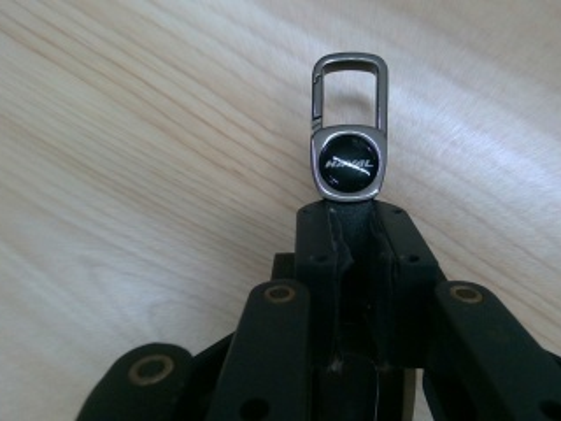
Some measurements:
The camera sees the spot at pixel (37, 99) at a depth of 0.149 metres.
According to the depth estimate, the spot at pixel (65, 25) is 0.146 metres from the camera.
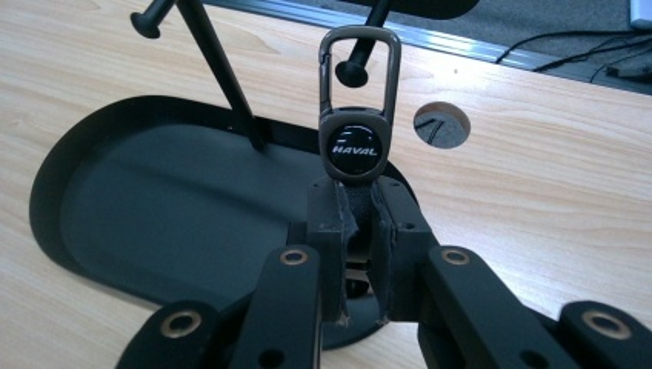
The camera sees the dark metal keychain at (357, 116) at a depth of 0.096 metres.
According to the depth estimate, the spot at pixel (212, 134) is 0.301 metres from the camera.
